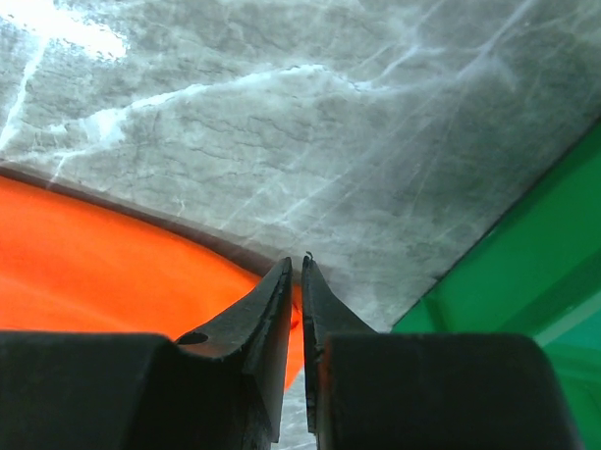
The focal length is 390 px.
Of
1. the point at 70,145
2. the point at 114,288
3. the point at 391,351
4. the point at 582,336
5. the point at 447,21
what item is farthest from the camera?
the point at 582,336

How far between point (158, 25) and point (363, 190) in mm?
98

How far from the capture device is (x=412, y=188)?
16.7cm

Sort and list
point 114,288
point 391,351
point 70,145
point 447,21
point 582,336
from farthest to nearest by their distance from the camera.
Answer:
point 582,336, point 114,288, point 70,145, point 447,21, point 391,351

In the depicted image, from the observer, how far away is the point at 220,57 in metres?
0.127

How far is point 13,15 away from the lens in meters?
0.117

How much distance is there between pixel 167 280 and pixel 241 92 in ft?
0.320

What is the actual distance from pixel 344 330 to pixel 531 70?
12.0 centimetres

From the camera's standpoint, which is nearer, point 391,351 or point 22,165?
point 391,351

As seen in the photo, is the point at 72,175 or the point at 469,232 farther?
the point at 469,232

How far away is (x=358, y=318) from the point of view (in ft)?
0.290

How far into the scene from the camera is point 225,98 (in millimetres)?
137

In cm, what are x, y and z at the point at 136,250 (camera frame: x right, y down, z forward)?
(-7.2, 1.1, 17.1)

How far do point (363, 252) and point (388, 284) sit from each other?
0.031 m

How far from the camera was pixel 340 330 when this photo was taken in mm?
81

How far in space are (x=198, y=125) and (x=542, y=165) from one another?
14.4cm

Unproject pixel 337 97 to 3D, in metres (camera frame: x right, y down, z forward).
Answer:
(0.013, -0.046, 0.138)

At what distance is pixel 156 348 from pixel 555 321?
5.43 inches

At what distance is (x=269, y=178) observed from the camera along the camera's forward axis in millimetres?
161

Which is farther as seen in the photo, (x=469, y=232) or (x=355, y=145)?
(x=469, y=232)

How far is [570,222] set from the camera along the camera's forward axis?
14.0 centimetres

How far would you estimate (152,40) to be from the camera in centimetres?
12.3

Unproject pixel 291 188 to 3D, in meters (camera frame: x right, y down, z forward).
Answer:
(-0.004, -0.015, 0.164)
